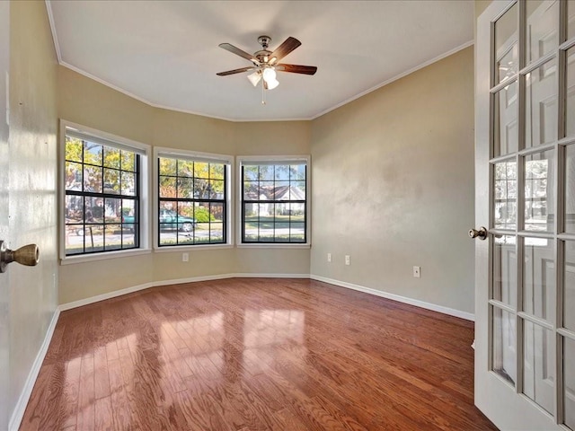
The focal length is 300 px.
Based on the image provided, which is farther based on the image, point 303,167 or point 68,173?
point 303,167

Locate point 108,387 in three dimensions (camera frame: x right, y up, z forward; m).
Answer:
(-1.07, -1.03, 1.81)

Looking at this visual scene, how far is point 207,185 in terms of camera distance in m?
4.83

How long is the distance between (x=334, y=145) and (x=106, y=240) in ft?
10.9

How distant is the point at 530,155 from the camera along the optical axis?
49.0 inches

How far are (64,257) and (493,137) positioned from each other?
3844mm

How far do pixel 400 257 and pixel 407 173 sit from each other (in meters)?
0.98

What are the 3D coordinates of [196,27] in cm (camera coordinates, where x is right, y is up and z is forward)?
(-77, 159, 257)

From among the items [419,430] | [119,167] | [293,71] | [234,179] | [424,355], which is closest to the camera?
[419,430]

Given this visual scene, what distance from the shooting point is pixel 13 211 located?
1.49 meters

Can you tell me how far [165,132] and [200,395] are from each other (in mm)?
3707

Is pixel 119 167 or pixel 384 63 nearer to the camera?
pixel 384 63

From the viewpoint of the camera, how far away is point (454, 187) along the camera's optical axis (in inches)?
119

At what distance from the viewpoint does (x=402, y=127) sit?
3.54 meters

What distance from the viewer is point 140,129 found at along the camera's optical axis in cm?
410

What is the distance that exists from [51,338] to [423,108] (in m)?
4.15

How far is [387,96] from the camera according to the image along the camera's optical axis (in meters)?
3.70

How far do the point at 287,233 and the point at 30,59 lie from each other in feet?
12.2

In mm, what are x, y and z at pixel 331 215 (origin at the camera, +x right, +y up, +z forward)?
(666, 7, 4543)

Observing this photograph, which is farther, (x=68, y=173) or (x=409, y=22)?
(x=68, y=173)

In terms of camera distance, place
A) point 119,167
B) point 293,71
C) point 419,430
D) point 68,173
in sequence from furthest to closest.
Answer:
point 119,167
point 68,173
point 293,71
point 419,430

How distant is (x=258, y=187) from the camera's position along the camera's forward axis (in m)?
5.06

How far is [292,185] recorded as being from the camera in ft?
16.5
